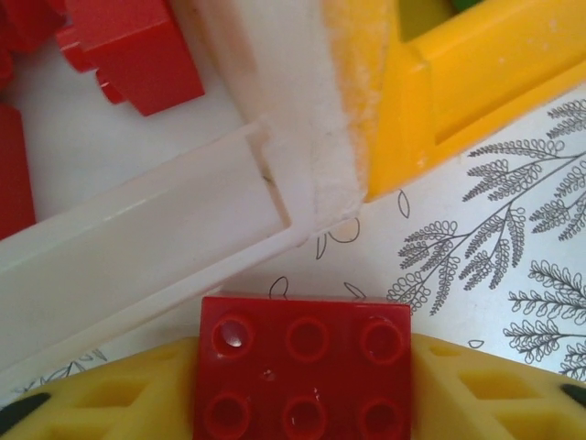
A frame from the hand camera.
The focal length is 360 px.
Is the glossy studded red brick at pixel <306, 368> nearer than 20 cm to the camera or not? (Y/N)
Y
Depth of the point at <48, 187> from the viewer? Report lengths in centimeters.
10
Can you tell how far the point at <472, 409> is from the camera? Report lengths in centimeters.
6
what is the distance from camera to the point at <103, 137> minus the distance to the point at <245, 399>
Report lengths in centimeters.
3
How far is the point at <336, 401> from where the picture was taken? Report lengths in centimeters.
8
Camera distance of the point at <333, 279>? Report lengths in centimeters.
10
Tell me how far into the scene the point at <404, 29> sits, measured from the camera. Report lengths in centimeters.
11
